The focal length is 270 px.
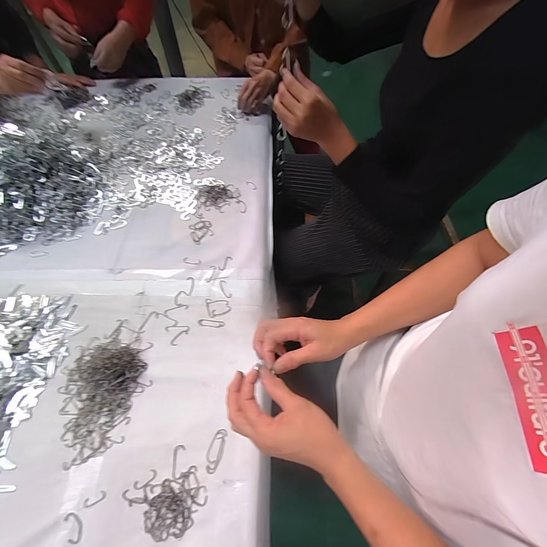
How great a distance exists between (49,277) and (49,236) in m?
0.113

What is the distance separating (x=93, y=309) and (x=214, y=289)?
0.780 ft

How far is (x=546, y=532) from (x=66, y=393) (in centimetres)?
59.5

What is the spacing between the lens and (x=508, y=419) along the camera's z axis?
17.2 cm

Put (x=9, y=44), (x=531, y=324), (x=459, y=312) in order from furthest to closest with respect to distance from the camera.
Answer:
(x=9, y=44) > (x=459, y=312) > (x=531, y=324)

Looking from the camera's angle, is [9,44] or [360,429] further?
[9,44]

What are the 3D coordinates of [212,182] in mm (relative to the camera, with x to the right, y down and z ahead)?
(-156, -231, 694)

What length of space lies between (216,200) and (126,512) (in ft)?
1.942

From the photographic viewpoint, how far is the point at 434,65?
1.336 feet

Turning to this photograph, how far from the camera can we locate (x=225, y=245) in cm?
60.4

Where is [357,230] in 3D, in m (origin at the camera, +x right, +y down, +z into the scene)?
(0.195, -0.100, 0.634)

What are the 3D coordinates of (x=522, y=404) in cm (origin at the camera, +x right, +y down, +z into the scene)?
(15.4, 8.1, 16.8)

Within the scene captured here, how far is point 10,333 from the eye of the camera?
1.638 ft

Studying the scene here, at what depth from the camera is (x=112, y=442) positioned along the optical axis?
42.9 centimetres

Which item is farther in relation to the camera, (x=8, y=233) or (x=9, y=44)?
(x=9, y=44)

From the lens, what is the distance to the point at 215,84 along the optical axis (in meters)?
0.906

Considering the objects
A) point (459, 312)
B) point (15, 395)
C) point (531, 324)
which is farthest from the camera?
point (15, 395)

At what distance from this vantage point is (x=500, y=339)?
0.188 metres

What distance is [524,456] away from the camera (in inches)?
6.24

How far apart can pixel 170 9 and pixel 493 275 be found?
2371 millimetres

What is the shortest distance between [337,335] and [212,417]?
0.256 meters

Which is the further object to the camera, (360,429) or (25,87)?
(25,87)

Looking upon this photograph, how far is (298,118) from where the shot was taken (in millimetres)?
417
